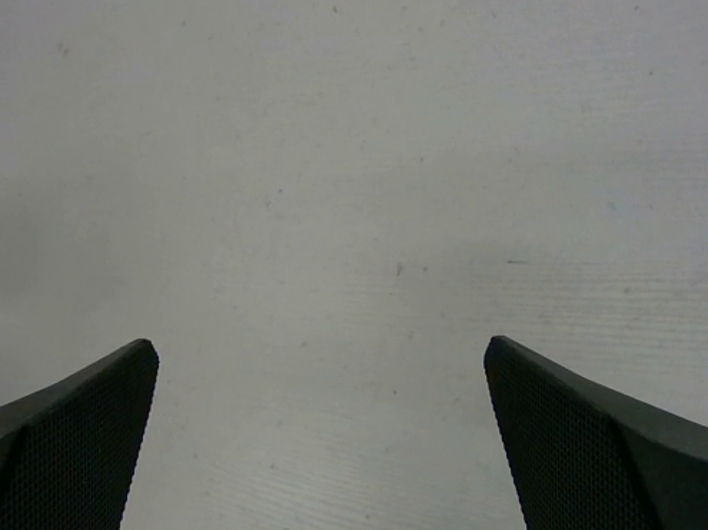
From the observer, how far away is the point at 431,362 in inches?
11.75

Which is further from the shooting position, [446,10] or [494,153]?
[446,10]

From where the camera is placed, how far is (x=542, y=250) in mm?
289

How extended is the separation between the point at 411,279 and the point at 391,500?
0.385ft

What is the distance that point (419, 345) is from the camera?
0.993ft

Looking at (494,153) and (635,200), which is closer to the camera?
(635,200)

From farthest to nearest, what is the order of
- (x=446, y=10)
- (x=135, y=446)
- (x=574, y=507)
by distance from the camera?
(x=446, y=10) > (x=135, y=446) > (x=574, y=507)

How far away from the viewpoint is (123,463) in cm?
12.3

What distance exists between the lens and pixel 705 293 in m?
0.257

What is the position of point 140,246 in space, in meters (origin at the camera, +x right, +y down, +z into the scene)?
(-0.153, -0.013, 0.397)

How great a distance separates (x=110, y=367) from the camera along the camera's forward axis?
0.391 feet

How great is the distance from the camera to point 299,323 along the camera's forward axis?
0.334 m

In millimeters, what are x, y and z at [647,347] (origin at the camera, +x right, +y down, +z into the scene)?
(134, 38, 261)

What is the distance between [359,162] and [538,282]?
12.7cm

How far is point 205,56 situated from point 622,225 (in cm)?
30.8

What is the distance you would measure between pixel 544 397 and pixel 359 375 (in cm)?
20.5

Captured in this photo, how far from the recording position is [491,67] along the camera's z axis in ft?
1.058

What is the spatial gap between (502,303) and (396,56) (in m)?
0.167

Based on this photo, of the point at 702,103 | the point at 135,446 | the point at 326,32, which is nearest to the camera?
the point at 135,446

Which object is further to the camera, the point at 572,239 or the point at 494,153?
the point at 494,153

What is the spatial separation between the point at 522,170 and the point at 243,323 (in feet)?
0.610

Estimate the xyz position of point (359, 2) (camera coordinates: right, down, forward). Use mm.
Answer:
(3, -172, 369)

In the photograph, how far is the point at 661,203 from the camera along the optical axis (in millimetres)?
273
